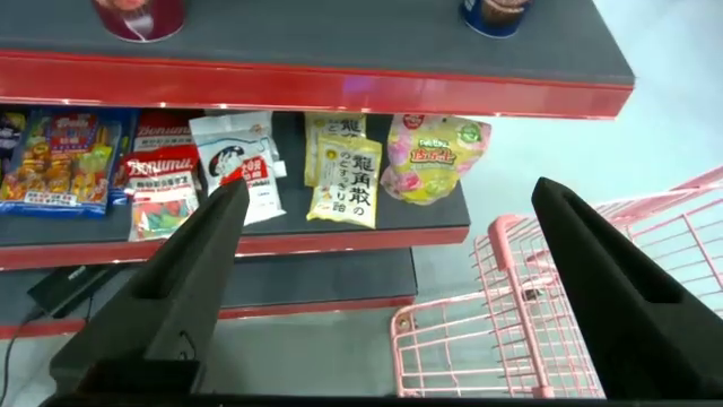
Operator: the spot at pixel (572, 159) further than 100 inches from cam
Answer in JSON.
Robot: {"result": false}
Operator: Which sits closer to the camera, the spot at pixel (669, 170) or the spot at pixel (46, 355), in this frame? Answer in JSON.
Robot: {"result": "spot at pixel (46, 355)"}
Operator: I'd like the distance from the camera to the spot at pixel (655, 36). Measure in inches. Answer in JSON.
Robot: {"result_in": 89.3}
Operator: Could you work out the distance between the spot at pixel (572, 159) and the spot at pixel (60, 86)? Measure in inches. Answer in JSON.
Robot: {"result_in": 72.1}
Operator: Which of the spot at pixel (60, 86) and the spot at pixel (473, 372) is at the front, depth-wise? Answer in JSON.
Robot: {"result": "spot at pixel (60, 86)"}
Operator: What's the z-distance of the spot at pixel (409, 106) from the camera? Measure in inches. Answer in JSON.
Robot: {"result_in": 14.3}
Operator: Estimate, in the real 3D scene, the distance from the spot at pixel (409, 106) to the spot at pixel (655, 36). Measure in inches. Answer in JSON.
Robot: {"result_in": 108.9}
